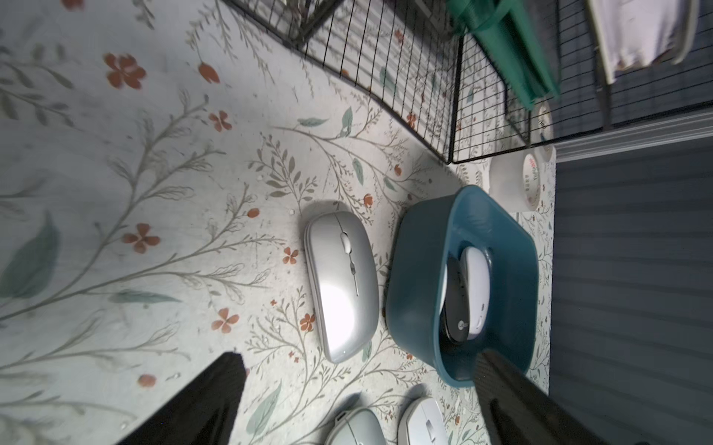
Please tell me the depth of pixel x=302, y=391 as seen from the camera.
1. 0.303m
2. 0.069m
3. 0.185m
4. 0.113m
3
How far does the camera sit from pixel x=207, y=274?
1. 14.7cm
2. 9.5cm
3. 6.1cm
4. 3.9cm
1
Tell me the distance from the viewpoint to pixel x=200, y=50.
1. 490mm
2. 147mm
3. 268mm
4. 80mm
2
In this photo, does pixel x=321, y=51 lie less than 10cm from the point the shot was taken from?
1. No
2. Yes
1
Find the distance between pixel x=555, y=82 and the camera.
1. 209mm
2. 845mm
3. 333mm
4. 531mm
1
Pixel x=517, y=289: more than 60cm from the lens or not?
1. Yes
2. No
2
